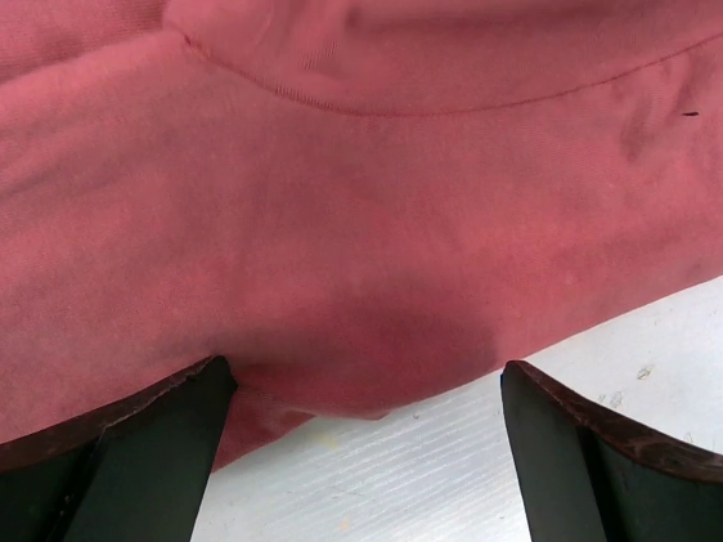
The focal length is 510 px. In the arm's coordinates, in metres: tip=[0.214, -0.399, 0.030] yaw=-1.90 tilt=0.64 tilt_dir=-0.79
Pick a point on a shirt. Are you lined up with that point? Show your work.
Shirt: at (366, 193)
Where the gripper would land if it went straight down: (359, 366)
Gap right in the image ≈ 0.004 m
Gap up in the image ≈ 0.050 m
Image right, in the arm's axes = (cos(yaw), sin(yaw)) = (cos(-1.90), sin(-1.90)) = (-0.323, -0.946)
Image up, in the arm's axes = (-sin(yaw), cos(yaw)) = (0.946, -0.323)
Move = gap right × image right + gap up × image up = 0.004 × (-0.323, -0.946) + 0.050 × (0.946, -0.323) = (0.046, -0.020) m
Target = tip + move = (0.214, -0.399) + (0.046, -0.020) = (0.260, -0.419) m
Length of the move = √(0.046² + (-0.020)²) = 0.050 m
Lined up (within 0.02 m)? 0.050 ≥ 0.02, so no
